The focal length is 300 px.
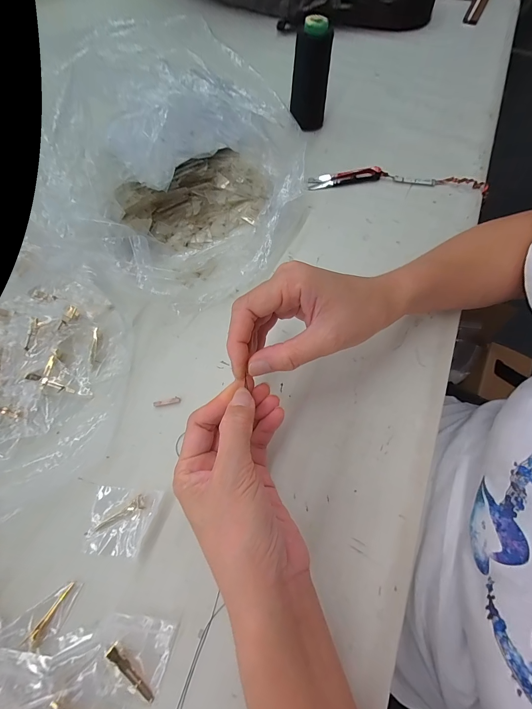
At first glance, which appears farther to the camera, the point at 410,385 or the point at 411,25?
the point at 411,25

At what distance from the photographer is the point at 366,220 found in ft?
1.274

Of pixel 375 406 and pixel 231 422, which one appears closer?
pixel 231 422

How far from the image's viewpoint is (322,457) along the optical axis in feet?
0.872

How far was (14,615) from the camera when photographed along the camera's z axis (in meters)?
0.219

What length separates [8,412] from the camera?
27.6 centimetres

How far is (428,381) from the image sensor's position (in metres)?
0.292

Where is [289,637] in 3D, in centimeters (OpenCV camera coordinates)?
(1.2, 14.2, 14.8)

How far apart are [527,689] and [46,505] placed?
13.41 inches

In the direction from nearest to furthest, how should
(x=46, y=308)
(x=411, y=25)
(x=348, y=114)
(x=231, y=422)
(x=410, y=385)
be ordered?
(x=231, y=422), (x=410, y=385), (x=46, y=308), (x=348, y=114), (x=411, y=25)

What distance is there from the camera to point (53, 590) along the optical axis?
8.91 inches

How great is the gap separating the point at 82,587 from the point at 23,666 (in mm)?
50

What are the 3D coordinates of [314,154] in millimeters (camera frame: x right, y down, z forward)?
(73, -302, 459)

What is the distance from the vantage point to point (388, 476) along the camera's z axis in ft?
0.845

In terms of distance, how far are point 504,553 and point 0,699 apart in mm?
349

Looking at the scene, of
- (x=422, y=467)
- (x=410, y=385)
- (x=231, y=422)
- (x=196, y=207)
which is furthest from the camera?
(x=196, y=207)

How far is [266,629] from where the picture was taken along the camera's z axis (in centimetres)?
14.5

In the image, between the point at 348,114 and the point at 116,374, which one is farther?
the point at 348,114

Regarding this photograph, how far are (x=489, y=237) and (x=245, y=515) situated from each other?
33.2 centimetres

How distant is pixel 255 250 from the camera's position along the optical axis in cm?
35.3

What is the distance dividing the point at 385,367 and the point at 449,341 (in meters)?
0.073

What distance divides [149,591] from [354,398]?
0.232 m

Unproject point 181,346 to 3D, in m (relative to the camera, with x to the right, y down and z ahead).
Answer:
(-0.089, -0.008, 0.319)
